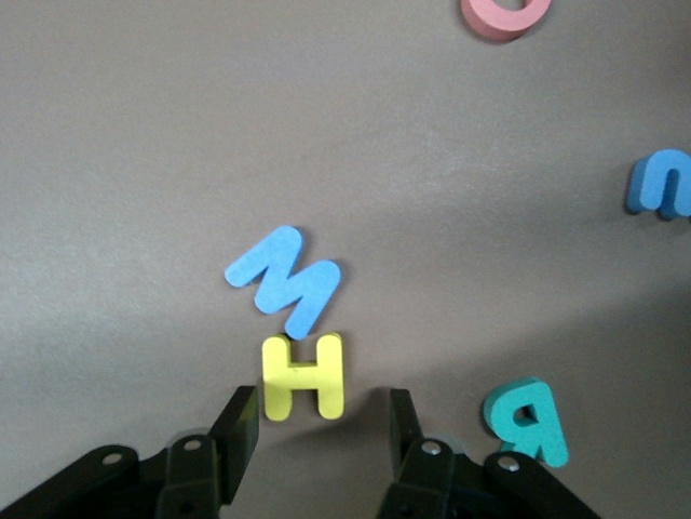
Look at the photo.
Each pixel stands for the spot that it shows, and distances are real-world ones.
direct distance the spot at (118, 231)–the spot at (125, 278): 1.8 cm
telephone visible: False
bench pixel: No bench in view
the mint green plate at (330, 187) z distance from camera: Not found
